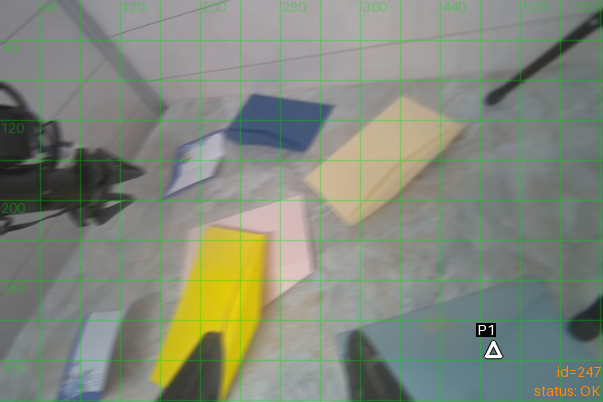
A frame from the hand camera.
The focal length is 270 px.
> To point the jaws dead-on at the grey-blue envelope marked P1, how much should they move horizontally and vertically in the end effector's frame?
21.2 cm right, 16.9 cm down.
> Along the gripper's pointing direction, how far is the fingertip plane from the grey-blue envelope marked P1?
11.5 cm.
